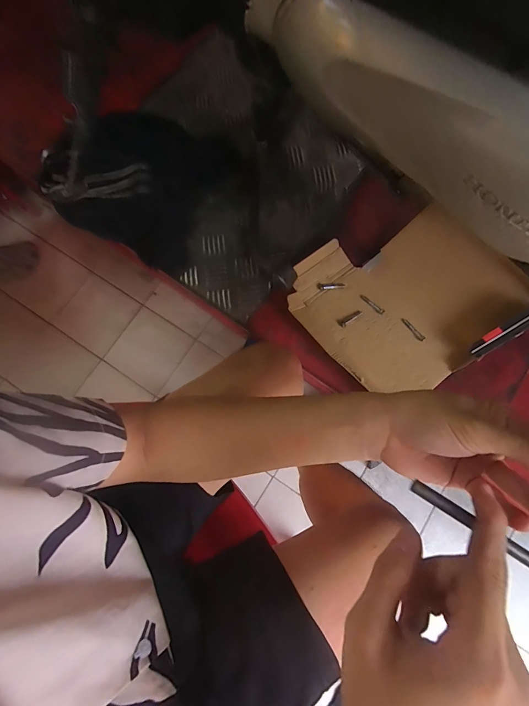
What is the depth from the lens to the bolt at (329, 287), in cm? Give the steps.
Edges: (317, 287), (344, 286)
Actual span parallel to the image plane ≈ 4.3 cm
Span in pixels = √((344 - 317)² + (287 - 286)²) = 27 px
Focal length ≈ 340 px
Distance from the camera = focal length · actual span / span in pixels = 340 · 4.3 / 27 = 54.1 cm
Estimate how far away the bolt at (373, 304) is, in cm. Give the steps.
Edges: (359, 295), (384, 313)
Actual span parallel to the image plane ≈ 4.7 cm
Span in pixels = √((384 - 359)² + (313 - 295)²) = 31 px
Distance from the camera = focal length · actual span / span in pixels = 340 · 4.7 / 31 = 51.5 cm
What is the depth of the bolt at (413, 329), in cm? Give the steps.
Edges: (400, 318), (423, 341)
Actual span parallel to the image plane ≈ 4.9 cm
Span in pixels = √((423 - 400)² + (341 - 318)²) = 33 px
Distance from the camera = focal length · actual span / span in pixels = 340 · 4.9 / 33 = 50.5 cm
